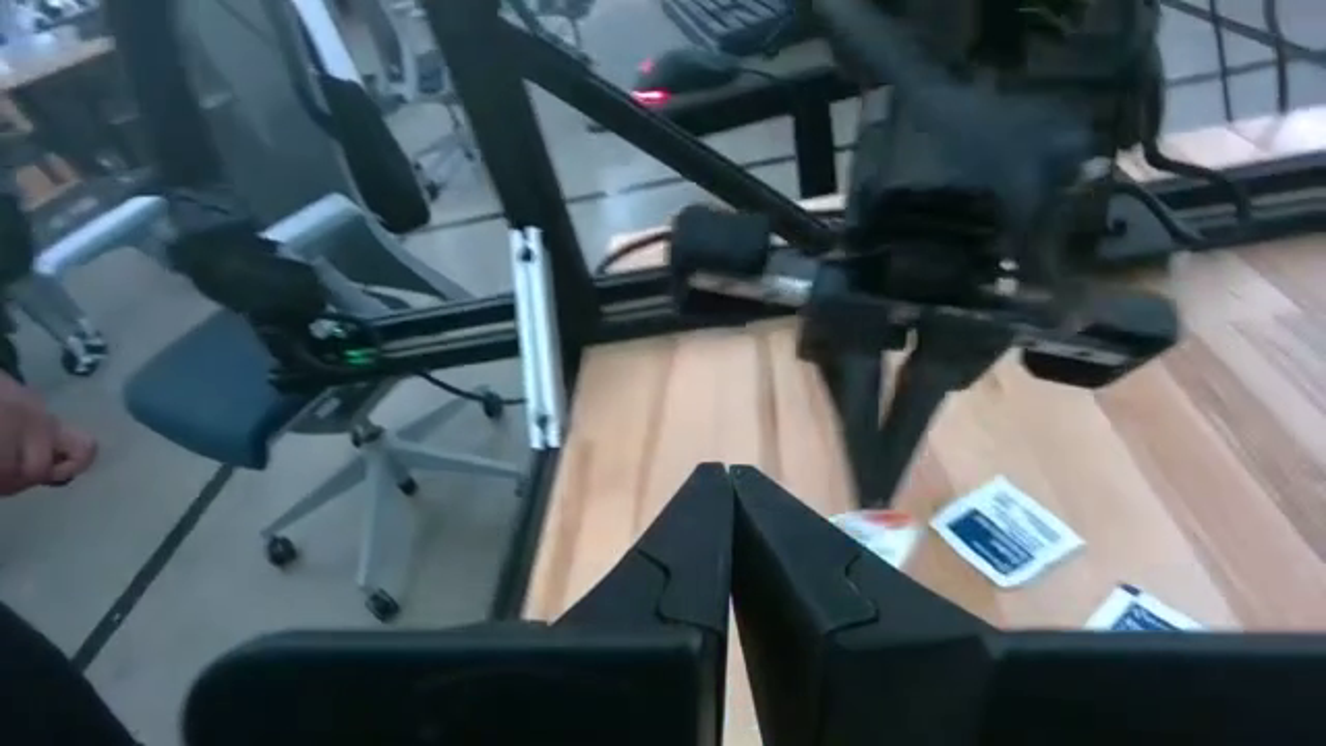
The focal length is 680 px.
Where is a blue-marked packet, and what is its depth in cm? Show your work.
Position in the image: (1005, 527)
Edge pixels: (962, 496), (1047, 569)
Span in the image = sqrt((1047 - 962)^2 + (569 - 496)^2) = 112 px
Actual span ≈ 5.1 cm
Depth = focal length * actual span / span in the image = 680 * 5.1 / 112 = 31.0 cm
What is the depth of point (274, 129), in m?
1.123
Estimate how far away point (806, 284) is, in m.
0.255
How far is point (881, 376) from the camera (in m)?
0.246
